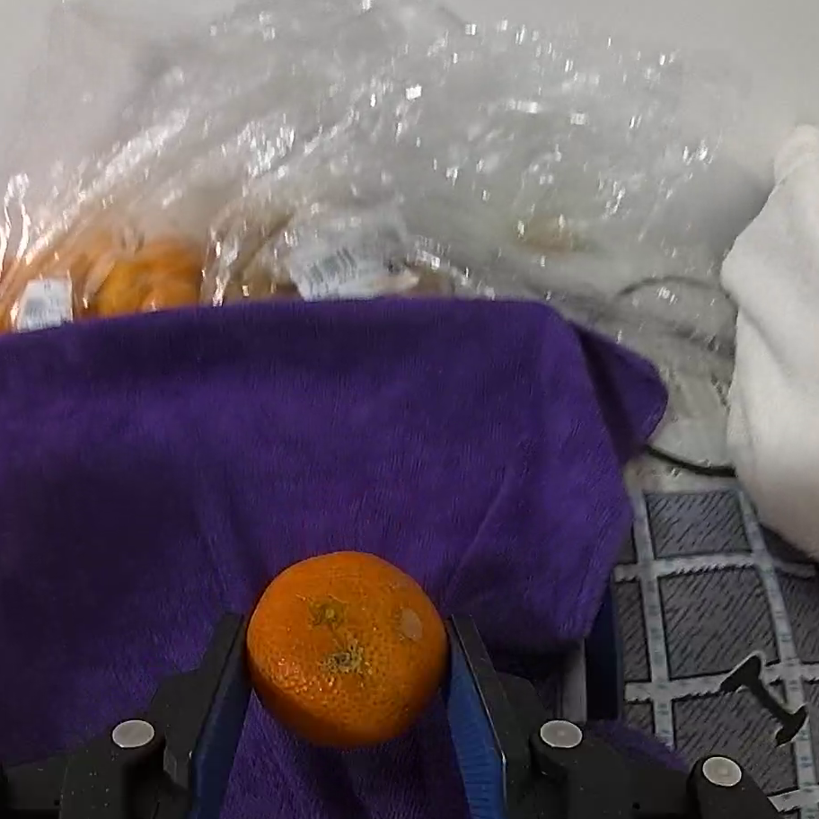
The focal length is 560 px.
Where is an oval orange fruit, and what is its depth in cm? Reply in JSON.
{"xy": [343, 632], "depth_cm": 9.7}
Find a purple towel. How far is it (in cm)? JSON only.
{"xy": [93, 490], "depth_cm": 20.6}
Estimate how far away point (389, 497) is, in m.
0.186
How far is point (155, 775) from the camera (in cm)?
6.9
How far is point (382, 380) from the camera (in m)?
0.211
